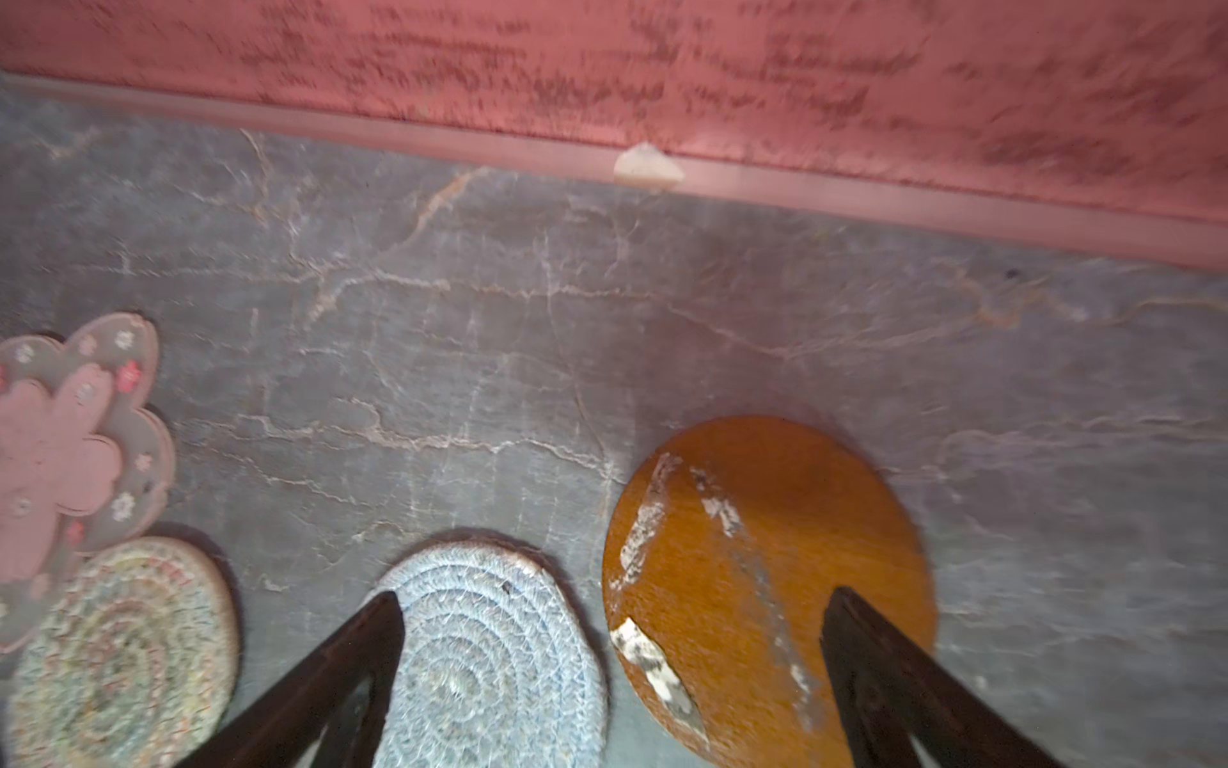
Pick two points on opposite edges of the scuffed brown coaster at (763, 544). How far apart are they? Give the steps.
Physical size ≈ 11.1 cm
Edge pixels: (666, 729), (859, 456)
Apparent size = √((859 - 666)² + (729 - 456)²) = 334 px
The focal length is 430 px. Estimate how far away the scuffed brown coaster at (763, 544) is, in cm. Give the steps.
Depth = focal length × physical size / apparent size = 430 × 11.1 / 334 = 14.3 cm
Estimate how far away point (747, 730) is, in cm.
14.2
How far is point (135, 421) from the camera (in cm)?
21.9
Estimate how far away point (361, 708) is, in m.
0.083
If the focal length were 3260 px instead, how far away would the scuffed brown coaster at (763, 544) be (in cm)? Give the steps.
Depth = focal length × physical size / apparent size = 3260 × 11.1 / 334 = 108.3 cm
